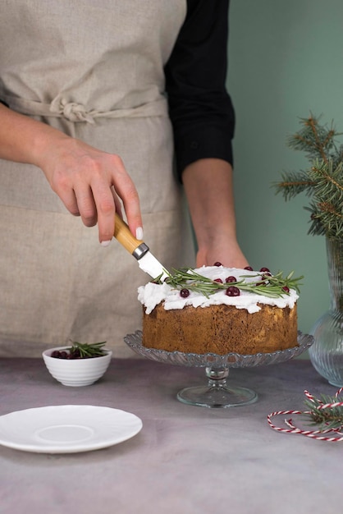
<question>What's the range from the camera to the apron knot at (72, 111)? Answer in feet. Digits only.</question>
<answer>5.7</answer>
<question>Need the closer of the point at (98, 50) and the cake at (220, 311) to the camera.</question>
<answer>cake at (220, 311)</answer>
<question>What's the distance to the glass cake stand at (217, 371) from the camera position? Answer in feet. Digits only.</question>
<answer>4.8</answer>
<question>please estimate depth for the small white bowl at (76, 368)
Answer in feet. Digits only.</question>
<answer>4.9</answer>
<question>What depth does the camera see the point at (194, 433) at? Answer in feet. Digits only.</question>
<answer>4.3</answer>
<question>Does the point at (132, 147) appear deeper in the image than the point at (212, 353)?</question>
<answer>Yes</answer>
